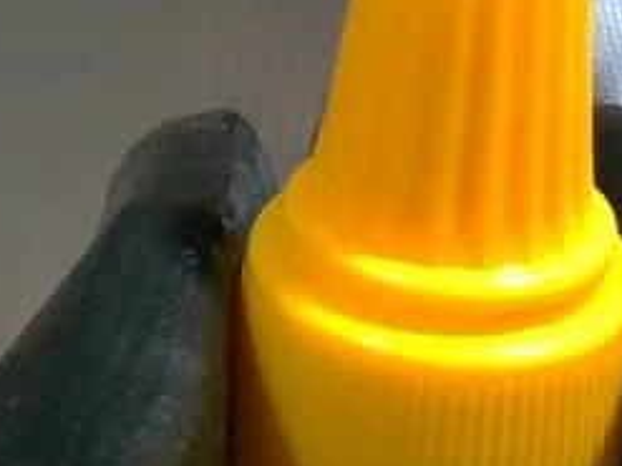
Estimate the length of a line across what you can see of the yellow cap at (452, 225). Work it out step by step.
True size ≈ 2.5 cm
Opposite edges: (261, 221), (619, 230)
Apparent size = √((619 − 261)² + (230 − 221)²) = 358 px
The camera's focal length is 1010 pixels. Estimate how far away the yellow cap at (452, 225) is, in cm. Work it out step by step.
Distance = focal length × true size / apparent size = 1010 × 2.5 / 358 = 7.1 cm
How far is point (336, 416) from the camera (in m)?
0.07
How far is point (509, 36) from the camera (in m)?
0.06
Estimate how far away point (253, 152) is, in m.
0.09
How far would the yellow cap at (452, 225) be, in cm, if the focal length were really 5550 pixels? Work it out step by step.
Distance = focal length × true size / apparent size = 5550 × 2.5 / 358 = 38.8 cm
